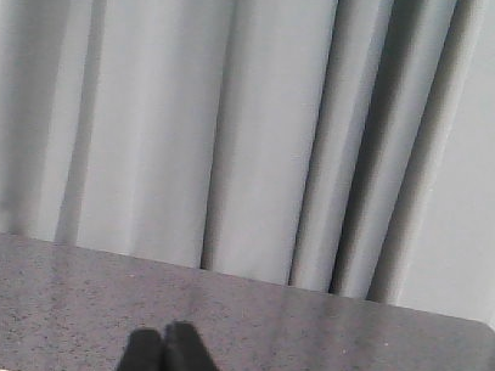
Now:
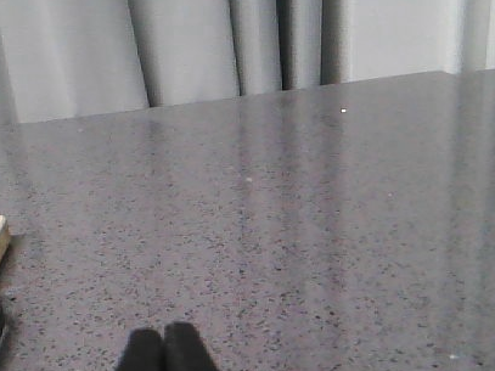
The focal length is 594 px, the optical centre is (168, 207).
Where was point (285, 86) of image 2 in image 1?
[331, 290]
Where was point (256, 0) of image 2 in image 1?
[327, 206]
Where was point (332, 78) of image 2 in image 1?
[379, 294]
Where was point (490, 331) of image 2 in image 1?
out of view
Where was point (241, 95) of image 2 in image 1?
[289, 285]
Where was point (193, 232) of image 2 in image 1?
out of view
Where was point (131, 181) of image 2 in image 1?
hidden
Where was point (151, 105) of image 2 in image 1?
[202, 267]
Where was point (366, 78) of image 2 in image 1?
[411, 307]
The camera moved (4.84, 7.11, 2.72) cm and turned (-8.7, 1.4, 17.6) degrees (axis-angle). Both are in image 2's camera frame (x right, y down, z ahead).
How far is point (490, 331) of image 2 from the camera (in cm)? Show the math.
Match in image 1: out of view, so can't triangulate
Depth by eye ≈ 25.8 cm
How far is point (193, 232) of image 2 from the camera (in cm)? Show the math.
Match in image 1: out of view, so can't triangulate
Depth by eye ≈ 38.1 cm
